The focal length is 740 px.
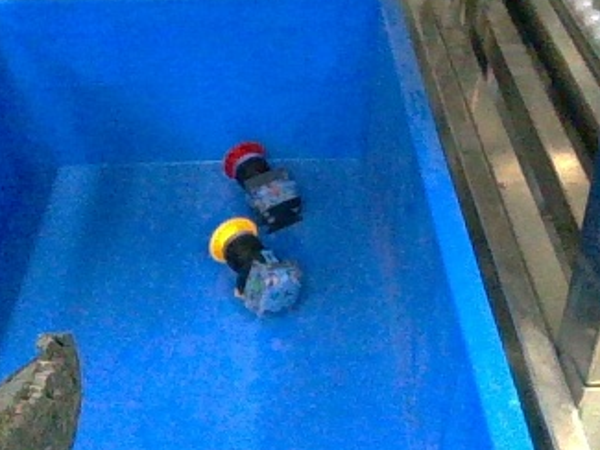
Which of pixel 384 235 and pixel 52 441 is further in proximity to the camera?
pixel 384 235

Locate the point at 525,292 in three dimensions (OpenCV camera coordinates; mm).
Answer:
(159, 48, 517)

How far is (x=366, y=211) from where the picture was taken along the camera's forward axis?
0.622m

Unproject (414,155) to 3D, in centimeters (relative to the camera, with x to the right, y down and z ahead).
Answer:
(6.4, -3.9, 41.2)

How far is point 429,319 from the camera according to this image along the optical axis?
384 mm

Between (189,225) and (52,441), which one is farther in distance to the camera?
(189,225)

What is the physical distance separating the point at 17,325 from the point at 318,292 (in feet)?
0.722

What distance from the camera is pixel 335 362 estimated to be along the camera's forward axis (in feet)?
1.638

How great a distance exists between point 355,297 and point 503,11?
511mm

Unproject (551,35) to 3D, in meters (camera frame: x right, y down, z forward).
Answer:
(0.283, -0.213, 0.817)

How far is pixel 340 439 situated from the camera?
45.0 centimetres

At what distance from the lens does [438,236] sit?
0.348 m

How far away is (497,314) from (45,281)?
34.0cm

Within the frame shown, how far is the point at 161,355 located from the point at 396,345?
162 millimetres

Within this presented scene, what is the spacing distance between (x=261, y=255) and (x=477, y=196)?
0.196m

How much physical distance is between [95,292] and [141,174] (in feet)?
0.483

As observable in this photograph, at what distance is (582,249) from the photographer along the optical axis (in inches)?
15.43

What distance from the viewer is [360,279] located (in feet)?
1.841

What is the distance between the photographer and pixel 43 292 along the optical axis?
56.2 cm

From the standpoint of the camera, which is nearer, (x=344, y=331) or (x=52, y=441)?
(x=52, y=441)

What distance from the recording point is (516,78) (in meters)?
0.785
